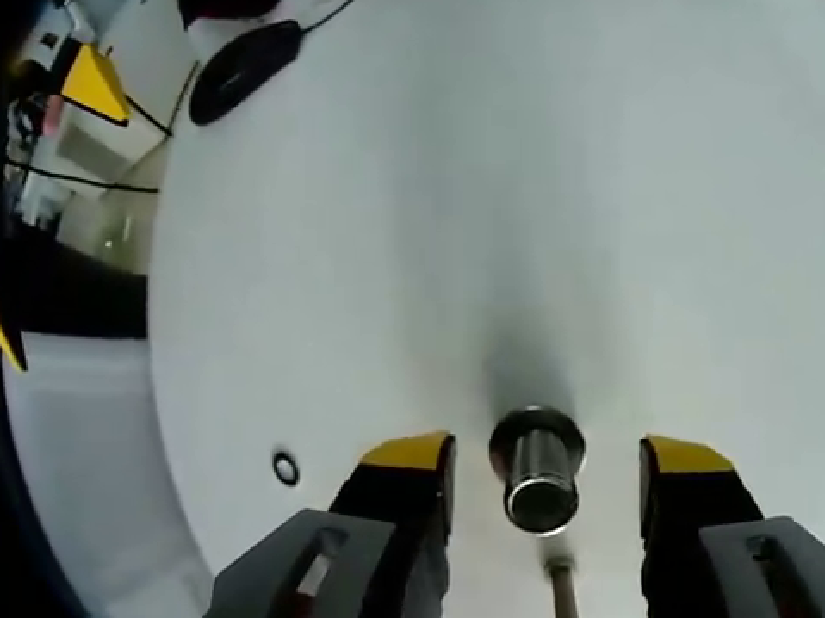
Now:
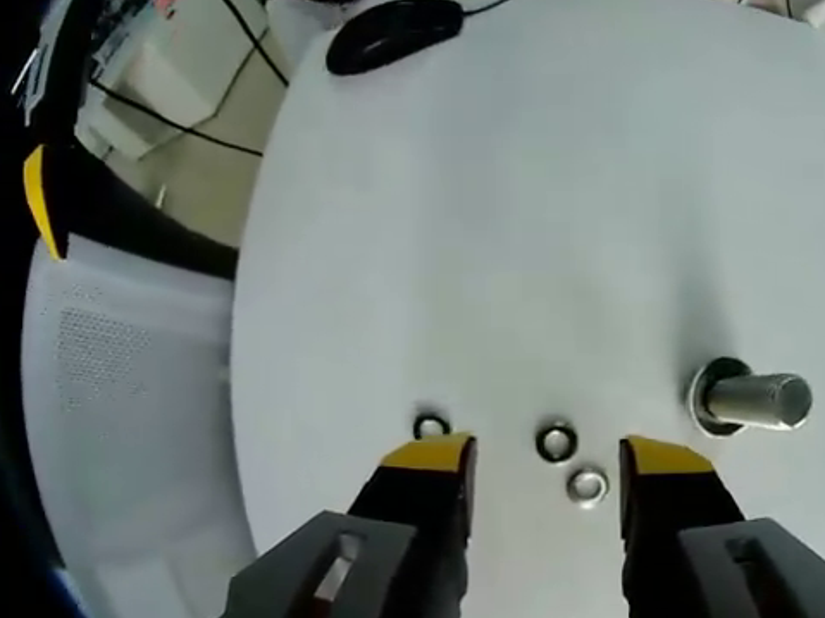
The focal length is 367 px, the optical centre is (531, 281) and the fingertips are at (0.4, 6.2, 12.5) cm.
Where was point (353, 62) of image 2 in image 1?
[216, 104]
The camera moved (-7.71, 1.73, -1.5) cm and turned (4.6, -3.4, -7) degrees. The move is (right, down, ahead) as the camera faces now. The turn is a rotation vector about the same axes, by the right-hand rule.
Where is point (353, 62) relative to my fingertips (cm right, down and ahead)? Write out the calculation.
Same point in image 1: (216, 104)
Lens distortion: too large to triangulate
Depth ≈ 20.3 cm
Right of the camera ≈ -12.5 cm
Down from the camera ≈ -15.4 cm
From the fingertips = (right, down, depth) - fingertips = (-12.5, -15.4, 20.3) - (0.4, 6.2, 12.5) = (-12.9, -21.6, 7.8) cm
Is that point where the fingertips would close? no
